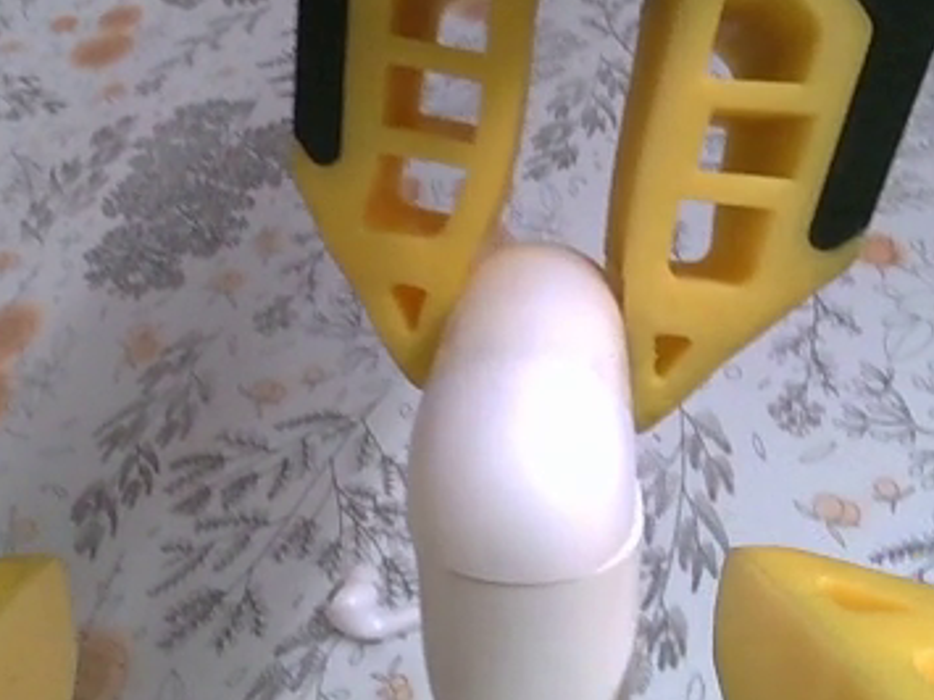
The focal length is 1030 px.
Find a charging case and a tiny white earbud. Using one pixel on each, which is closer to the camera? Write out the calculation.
Charging case: at (524, 514), depth ~ 8.8 cm
Tiny white earbud: at (367, 611), depth ~ 31.5 cm
Comparison: 8.8 < 31.5
Answer: charging case
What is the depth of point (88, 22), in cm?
66.7
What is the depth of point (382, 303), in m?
0.128
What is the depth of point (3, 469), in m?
0.384
